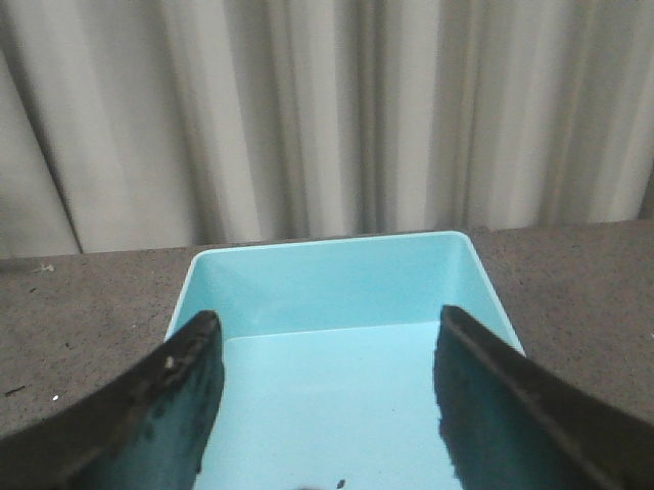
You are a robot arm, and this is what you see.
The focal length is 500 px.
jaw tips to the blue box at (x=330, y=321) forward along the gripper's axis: 31.8 centimetres
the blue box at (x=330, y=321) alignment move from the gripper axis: right: 0.7 centimetres, then down: 18.1 centimetres
